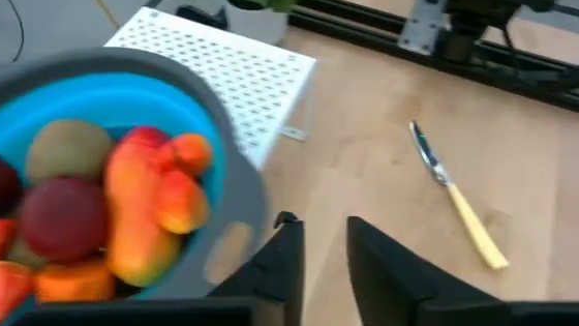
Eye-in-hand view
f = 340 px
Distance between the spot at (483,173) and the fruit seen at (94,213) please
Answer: 44.1 cm
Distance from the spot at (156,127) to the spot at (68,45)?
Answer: 194.0 cm
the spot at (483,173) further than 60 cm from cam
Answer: No
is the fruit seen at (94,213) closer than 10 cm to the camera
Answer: No
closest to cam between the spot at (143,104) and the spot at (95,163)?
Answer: The spot at (95,163)
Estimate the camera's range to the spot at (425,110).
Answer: 48.8 cm
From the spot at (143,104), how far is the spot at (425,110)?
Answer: 38.9 cm
